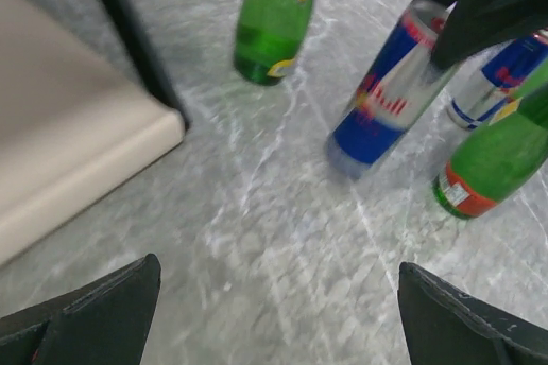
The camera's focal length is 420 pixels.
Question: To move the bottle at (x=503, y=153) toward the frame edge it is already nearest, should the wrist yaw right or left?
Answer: left

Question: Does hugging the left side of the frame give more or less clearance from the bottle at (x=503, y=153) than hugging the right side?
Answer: more

